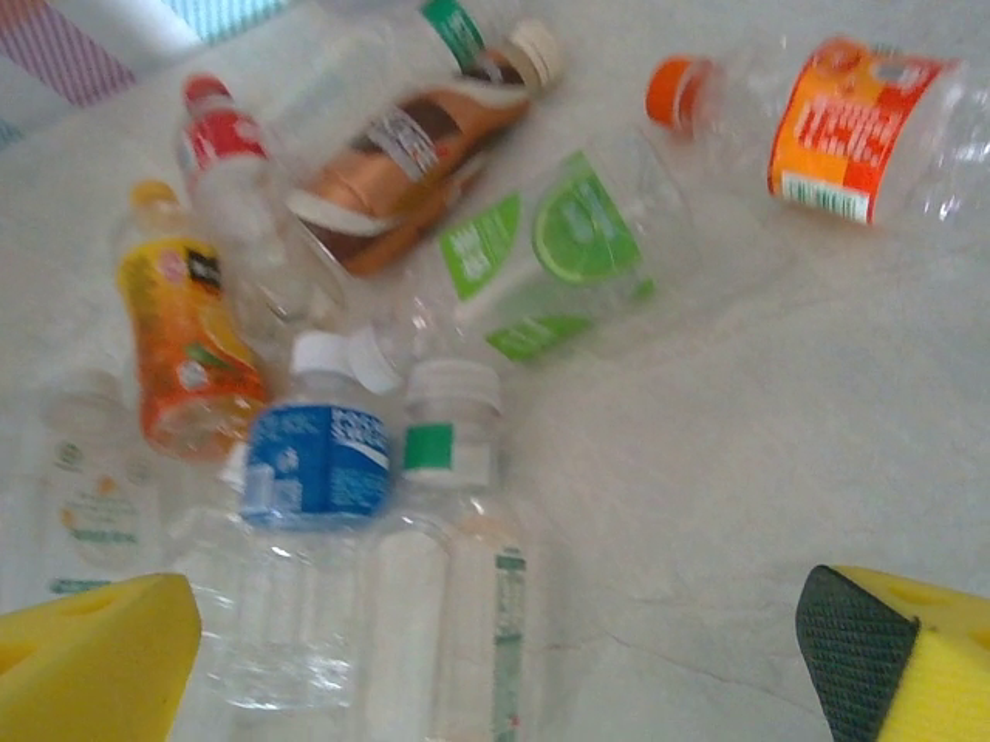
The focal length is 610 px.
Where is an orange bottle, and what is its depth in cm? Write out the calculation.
Location: (373, 201)
Opposite edges: (322, 247), (553, 39)
Apparent size = √((553 - 322)² + (247 - 39)²) = 311 px
True size ≈ 16.3 cm
Distance = focal length × true size / apparent size = 610 × 16.3 / 311 = 32.0 cm
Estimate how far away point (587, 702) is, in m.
0.23
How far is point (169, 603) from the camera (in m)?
0.09
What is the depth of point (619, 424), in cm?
26.3
